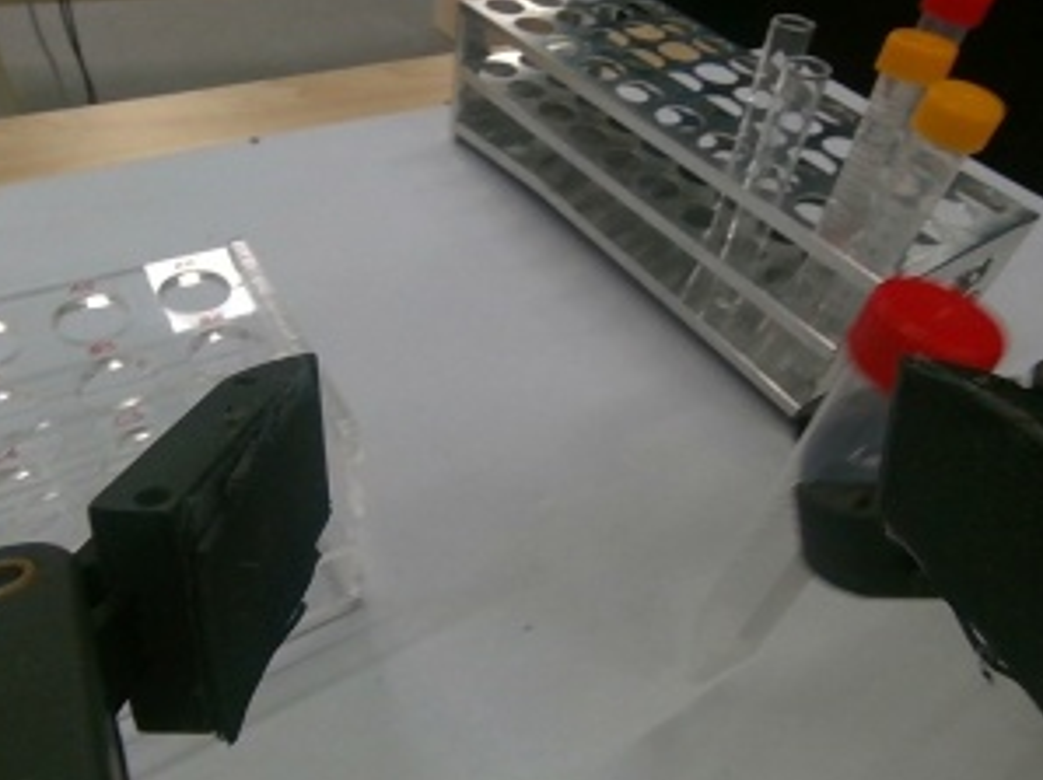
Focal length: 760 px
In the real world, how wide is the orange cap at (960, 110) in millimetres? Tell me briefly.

Around 19 mm across.

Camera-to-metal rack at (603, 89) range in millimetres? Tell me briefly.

Roughly 305 mm from the viewpoint.

